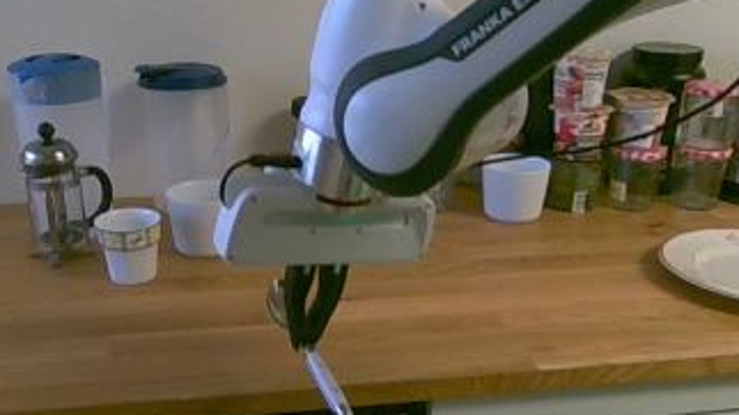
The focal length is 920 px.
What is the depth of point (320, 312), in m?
0.858
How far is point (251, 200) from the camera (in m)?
0.760
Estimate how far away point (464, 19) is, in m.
0.587
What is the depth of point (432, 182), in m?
0.631
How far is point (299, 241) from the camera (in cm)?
79.9
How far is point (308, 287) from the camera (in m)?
0.838
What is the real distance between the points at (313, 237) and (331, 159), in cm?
8.2
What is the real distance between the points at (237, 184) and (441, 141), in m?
0.215
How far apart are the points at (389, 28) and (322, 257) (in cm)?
21.2
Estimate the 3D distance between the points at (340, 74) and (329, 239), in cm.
15.4
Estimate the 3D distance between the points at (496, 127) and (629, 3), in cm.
14.3
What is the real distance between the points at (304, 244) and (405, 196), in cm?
17.2
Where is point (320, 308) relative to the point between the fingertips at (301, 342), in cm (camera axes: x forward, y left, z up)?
-2.7, -1.8, 3.3
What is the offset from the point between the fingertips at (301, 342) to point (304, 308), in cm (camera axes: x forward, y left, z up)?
-3.4, -0.3, 3.3
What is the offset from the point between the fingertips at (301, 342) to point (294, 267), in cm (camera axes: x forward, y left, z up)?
-6.1, 0.5, 7.1
